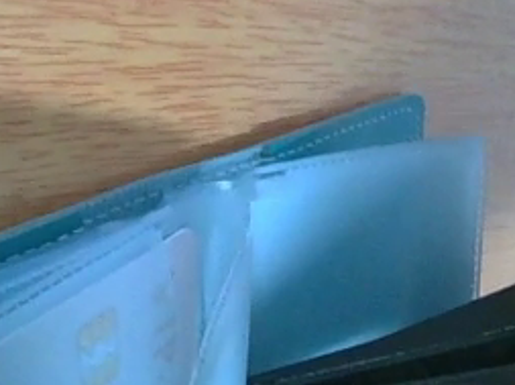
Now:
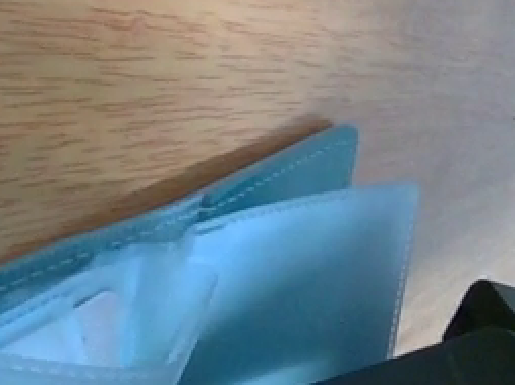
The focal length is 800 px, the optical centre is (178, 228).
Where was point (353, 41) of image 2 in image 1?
[397, 16]
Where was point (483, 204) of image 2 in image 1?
out of view
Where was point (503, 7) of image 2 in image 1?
out of view
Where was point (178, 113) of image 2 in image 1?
[207, 79]
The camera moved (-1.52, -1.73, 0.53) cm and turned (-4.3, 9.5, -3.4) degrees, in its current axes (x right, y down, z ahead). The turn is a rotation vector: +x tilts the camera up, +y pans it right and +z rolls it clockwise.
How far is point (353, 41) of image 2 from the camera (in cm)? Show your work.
In image 1: (397, 16)
Lens distortion: small
With the camera's turn undone = (397, 16) rotated by (4.3, -9.5, 3.4) degrees = (276, -32)
Shift in x = 276 - 353 = -77 px
Pixels from centre = 276 - 178 = 98 px
Depth = (focal length * move right - pixels from centre * move ahead) / shift = (800 * (-1.52) - 98 * 0.53) / (-77) = (-1216 - 51.94) / (-77) = -1267.94 / (-77) = 16.5 cm
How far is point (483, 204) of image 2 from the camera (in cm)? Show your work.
In image 1: out of view, so can't triangulate
Estimated depth ~ 30.0 cm
